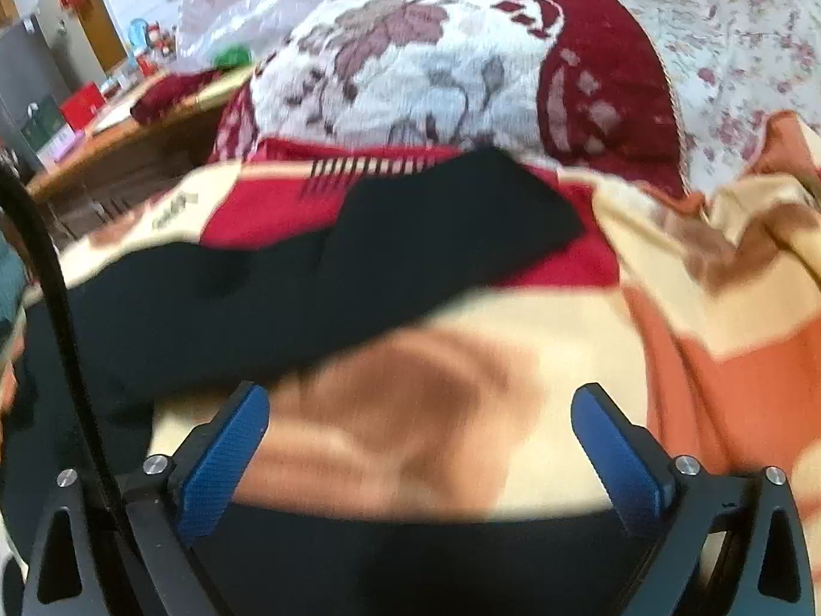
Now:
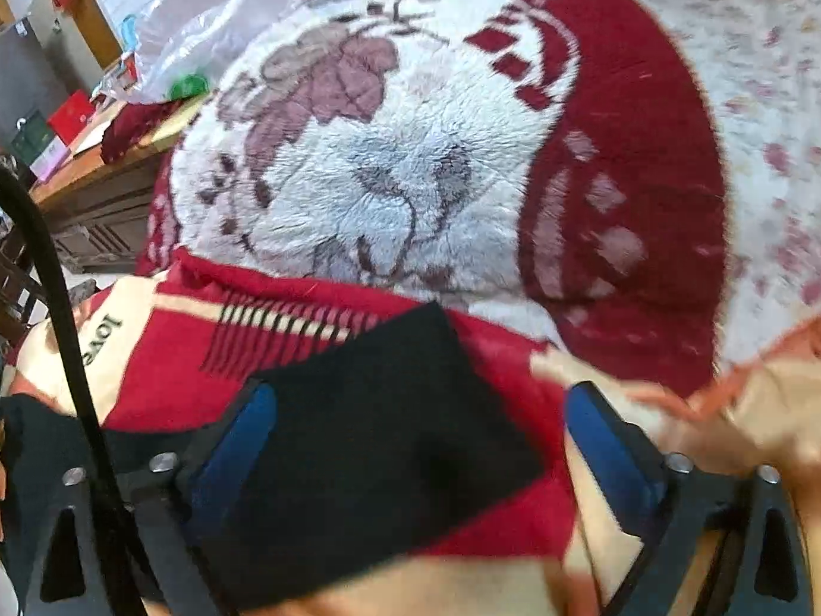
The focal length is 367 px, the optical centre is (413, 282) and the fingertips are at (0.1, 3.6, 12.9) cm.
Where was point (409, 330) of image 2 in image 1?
[473, 156]
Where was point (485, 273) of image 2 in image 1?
[517, 134]
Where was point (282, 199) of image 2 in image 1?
[367, 93]
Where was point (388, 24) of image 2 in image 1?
out of view
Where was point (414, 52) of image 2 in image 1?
[458, 11]
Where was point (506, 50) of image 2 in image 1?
[519, 11]
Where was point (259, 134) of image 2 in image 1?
[346, 54]
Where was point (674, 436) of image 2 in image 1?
[667, 221]
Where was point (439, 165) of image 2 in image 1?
[484, 67]
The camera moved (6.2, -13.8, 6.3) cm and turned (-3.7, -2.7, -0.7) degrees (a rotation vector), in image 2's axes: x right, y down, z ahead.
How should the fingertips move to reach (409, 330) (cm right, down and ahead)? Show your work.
Same point in image 1: (473, 156)
Lens distortion: small
Corrected for the turn = (473, 156) rotated by (3.7, 2.7, 0.7) degrees = (494, 128)
Shift in y = 128 − 330 = -202 px
Pixels from centre = 128 − 282 = -154 px
Depth = (focal length × move down − pixels from centre × move ahead) ÷ shift = (367 × (-13.8) − (-154) × 6.3) ÷ (-202) = (-5064.6 − (-970.2)) ÷ (-202) = -4094.4 ÷ (-202) = 20.3 cm
Right of the camera = (x − centre x) × depth ÷ focal length = (409 − 413) × 20.3 ÷ 367 = -0.2 cm
Down from the camera = (y − centre y) × depth ÷ focal length = (330 − 282) × 20.3 ÷ 367 = 2.7 cm
Offset = (right, down, depth) − fingertips = (-0.2, 2.7, 20.3) − (0.1, 3.6, 12.9) = (-0.3, -0.9, 7.4) cm
Between the fingers? no
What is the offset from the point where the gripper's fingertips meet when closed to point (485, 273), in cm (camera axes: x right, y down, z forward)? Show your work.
Same point in image 1: (517, 134)
Lens distortion: too large to triangulate
Estimated depth ≈ 20.9 cm
Right of the camera = (x − centre x) × depth ÷ focal length = (485 − 413) × 20.9 ÷ 367 = 4.1 cm
Down from the camera = (y − centre y) × depth ÷ focal length = (273 − 282) × 20.9 ÷ 367 = -0.5 cm
Offset = (right, down, depth) − fingertips = (4.1, -0.5, 20.9) − (0.1, 3.6, 12.9) = (4.0, -4.1, 8.0) cm
Between the fingers? no
